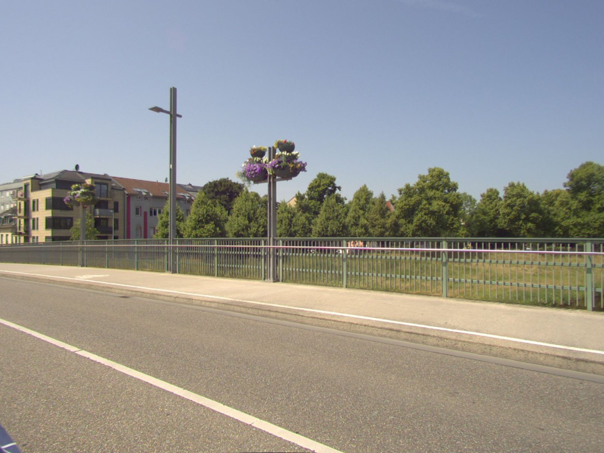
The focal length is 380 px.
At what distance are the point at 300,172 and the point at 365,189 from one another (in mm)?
67053

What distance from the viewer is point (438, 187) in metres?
74.8

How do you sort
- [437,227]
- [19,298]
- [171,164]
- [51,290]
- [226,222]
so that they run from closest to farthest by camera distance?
1. [19,298]
2. [51,290]
3. [171,164]
4. [226,222]
5. [437,227]

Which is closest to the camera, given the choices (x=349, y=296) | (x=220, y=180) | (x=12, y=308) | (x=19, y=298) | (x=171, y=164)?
(x=12, y=308)

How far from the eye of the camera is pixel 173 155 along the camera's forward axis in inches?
557

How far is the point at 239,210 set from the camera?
49193 mm

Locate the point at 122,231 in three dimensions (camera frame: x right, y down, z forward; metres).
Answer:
(-28.75, 0.84, 58.42)

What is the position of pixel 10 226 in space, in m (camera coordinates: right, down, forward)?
(-47.29, 0.03, 58.15)

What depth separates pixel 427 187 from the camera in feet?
248

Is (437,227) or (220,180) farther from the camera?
(437,227)

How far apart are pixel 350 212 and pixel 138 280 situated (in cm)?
5414

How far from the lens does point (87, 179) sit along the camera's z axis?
57.7 meters

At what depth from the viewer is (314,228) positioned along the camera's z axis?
2337 inches

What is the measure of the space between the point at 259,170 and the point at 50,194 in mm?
51540

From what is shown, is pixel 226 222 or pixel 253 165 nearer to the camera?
pixel 253 165

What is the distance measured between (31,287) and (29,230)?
5258 cm

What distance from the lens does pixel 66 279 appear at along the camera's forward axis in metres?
13.2

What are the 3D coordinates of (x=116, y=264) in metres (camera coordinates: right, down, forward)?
(-8.33, 1.66, 16.37)

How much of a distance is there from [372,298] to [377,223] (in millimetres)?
23395

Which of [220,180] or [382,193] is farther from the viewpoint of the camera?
[382,193]

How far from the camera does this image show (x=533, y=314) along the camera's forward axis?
138ft

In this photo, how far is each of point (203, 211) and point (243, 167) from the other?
34.2 metres

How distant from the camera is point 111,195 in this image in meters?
57.1
